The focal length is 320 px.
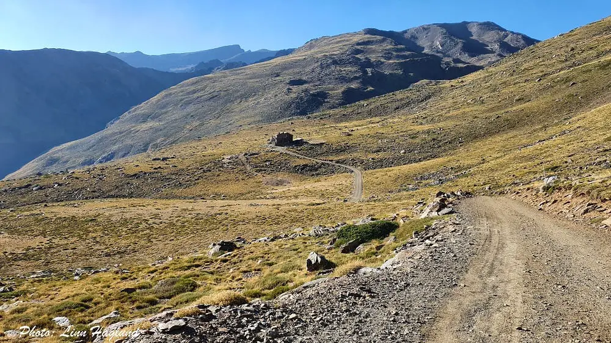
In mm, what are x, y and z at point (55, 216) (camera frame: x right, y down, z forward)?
(-46007, 8370, 58719)

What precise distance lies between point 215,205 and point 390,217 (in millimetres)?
42769

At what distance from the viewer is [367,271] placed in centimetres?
1388

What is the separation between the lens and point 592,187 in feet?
68.9

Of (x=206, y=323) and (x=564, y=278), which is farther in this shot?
(x=564, y=278)

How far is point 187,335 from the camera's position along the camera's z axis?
8.79m

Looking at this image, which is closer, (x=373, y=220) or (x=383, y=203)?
(x=373, y=220)

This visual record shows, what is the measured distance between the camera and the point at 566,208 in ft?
69.5

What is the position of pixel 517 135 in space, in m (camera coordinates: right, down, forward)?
(47.65, -8.18, 71.88)

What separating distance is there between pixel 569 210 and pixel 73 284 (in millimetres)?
36018

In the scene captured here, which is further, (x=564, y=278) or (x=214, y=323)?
(x=564, y=278)

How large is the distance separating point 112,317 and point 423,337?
14.5 meters

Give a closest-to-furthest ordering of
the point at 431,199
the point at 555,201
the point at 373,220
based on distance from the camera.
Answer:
the point at 555,201
the point at 373,220
the point at 431,199

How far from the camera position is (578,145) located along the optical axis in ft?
133

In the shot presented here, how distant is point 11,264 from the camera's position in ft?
113

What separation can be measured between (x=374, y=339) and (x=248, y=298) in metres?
5.83

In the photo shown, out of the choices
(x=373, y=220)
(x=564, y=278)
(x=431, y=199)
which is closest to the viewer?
(x=564, y=278)

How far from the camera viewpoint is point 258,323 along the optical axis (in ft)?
31.6

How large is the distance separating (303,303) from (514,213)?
1943 cm

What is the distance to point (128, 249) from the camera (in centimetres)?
3766

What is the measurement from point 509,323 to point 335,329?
499 cm

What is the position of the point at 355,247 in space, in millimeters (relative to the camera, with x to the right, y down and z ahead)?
(3280, 5010, 21031)

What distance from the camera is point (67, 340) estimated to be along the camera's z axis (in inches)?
500
